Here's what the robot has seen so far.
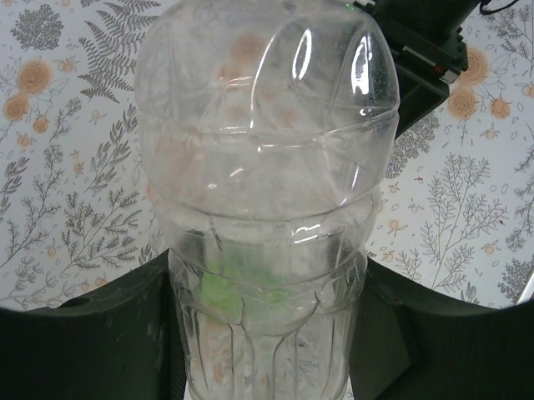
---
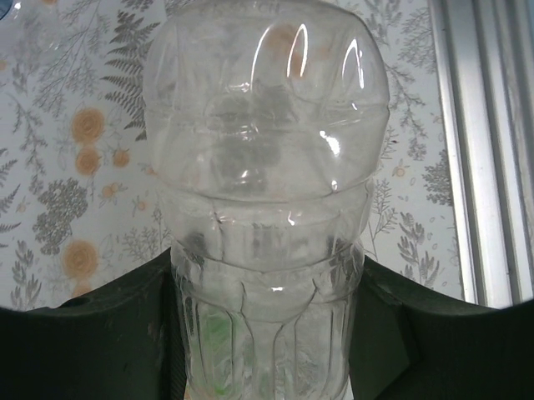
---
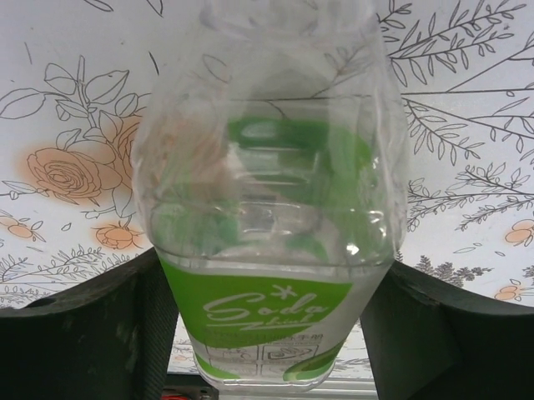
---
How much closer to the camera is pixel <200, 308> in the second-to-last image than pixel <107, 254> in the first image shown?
10.2 inches

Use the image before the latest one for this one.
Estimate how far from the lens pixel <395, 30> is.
around 13.0 inches

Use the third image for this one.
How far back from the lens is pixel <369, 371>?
around 11.4 inches

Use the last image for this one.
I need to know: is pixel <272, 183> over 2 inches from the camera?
yes

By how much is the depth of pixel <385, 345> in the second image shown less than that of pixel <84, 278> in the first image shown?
11.1 inches

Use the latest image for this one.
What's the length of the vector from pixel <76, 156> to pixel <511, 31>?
around 5.5 inches

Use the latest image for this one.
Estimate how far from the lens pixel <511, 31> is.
around 3.3 inches

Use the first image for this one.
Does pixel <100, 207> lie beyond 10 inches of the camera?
yes

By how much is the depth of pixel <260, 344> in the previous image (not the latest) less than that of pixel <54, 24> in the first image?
11.5 inches

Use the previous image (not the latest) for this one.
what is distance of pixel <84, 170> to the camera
around 14.0 inches

